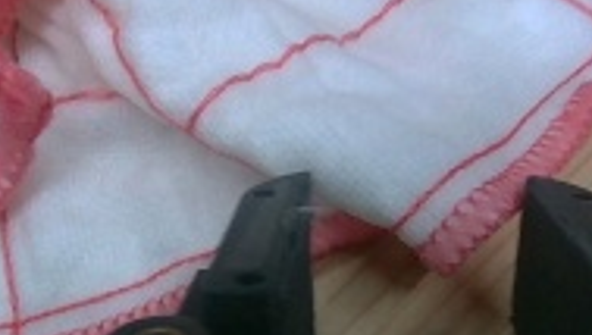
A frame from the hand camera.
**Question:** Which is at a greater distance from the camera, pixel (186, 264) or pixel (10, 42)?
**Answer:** Pixel (10, 42)

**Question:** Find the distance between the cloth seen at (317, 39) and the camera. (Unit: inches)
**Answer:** Around 4 in

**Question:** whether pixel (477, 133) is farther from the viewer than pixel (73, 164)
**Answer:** Nope

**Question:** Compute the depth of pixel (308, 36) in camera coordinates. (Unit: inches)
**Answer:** Around 4 in

